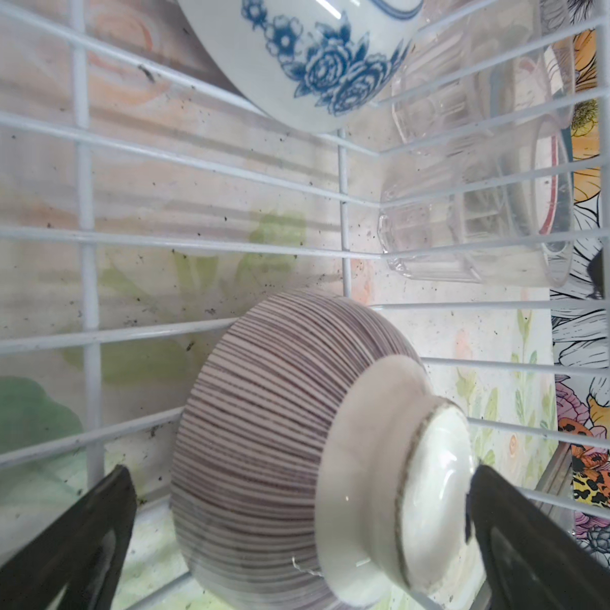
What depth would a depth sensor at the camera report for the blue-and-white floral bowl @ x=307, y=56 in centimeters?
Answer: roughly 11 cm
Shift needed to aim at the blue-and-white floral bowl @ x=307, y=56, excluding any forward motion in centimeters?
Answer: 0 cm right; 10 cm up
